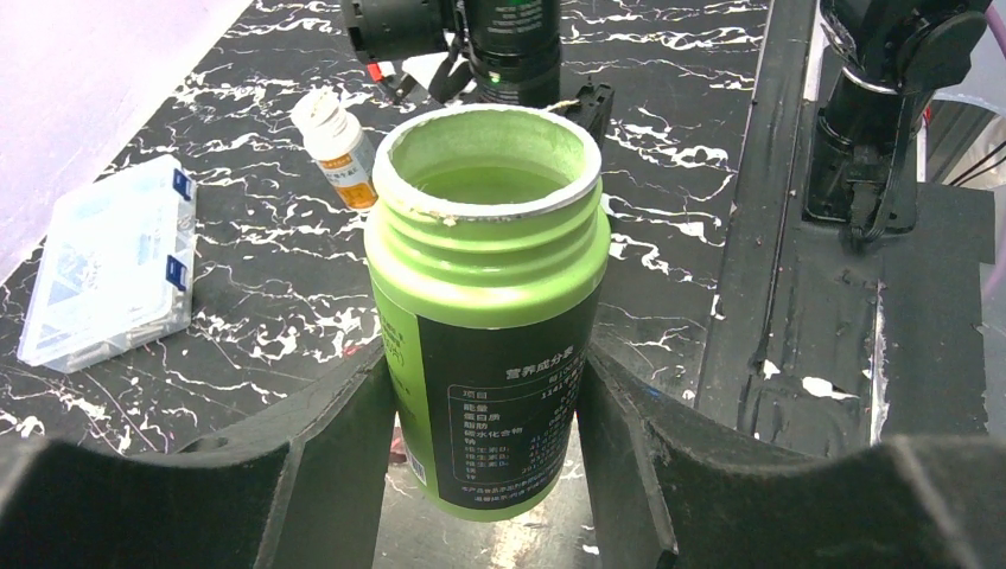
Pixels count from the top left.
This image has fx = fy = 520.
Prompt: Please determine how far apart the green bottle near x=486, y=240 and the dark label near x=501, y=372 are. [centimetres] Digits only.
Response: 2.9

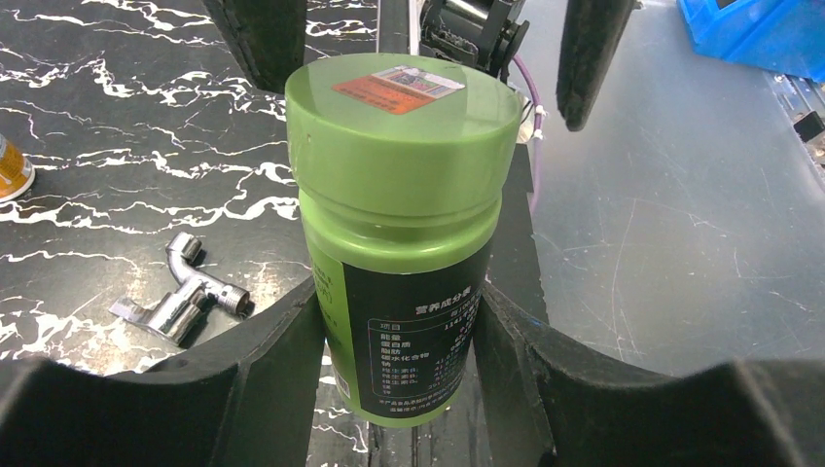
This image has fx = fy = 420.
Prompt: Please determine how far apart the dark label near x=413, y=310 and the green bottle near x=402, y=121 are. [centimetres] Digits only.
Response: 4.5

